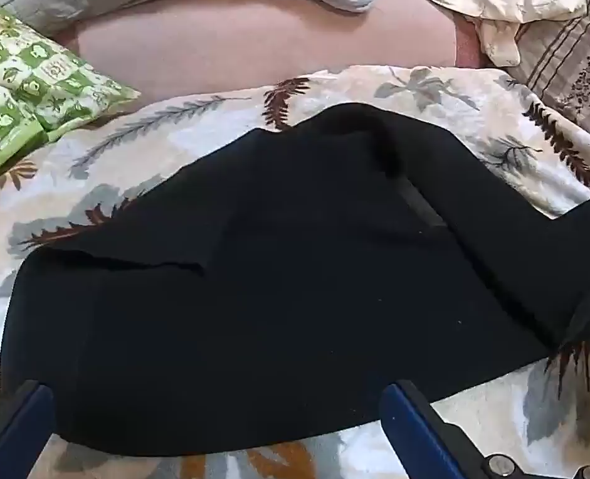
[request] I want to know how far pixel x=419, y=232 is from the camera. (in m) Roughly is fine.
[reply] About 0.26 meters.
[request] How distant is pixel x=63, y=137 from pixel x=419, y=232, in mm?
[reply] It's about 405 millimeters.
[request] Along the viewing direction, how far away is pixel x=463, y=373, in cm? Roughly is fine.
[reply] Its depth is about 19 centimeters.
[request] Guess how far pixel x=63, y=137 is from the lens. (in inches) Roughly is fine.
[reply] Around 16 inches.
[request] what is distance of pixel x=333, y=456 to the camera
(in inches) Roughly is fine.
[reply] Somewhere near 6 inches.
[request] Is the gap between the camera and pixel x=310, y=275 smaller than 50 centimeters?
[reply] Yes
